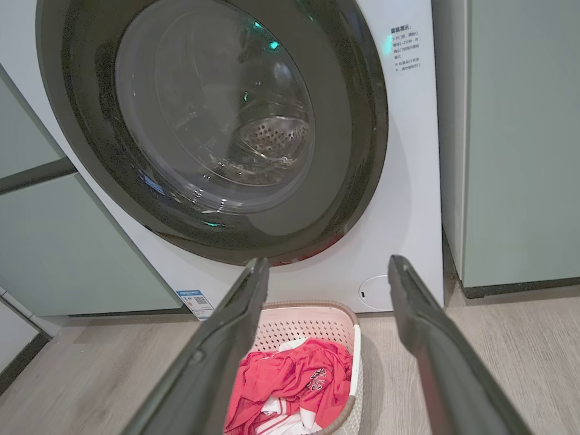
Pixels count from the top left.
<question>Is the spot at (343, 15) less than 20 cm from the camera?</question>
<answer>No</answer>
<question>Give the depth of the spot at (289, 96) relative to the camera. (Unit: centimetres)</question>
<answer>Somewhere near 42.3 cm.</answer>
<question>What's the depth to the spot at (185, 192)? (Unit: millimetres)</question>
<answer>The spot at (185, 192) sits about 547 mm away.</answer>
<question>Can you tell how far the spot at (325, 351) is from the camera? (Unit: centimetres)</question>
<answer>The depth is 56.3 cm.</answer>
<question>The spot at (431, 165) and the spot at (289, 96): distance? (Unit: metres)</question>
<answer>~0.226 m</answer>
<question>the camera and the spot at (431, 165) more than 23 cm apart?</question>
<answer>Yes</answer>
